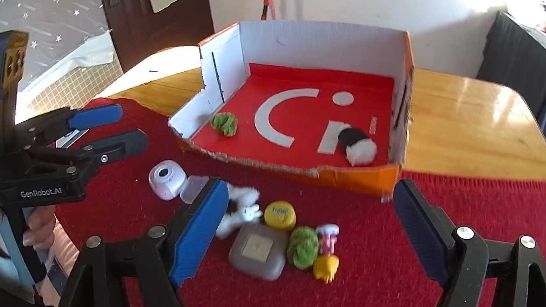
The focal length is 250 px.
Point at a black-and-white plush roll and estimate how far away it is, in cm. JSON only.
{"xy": [361, 149], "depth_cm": 26.4}
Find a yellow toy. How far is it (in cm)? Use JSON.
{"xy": [325, 264], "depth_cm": 17.4}
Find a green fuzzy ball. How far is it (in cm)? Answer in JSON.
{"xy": [303, 241], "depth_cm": 18.5}
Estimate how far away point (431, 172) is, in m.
0.262
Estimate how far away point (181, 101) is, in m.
0.396
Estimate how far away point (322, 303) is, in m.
0.158
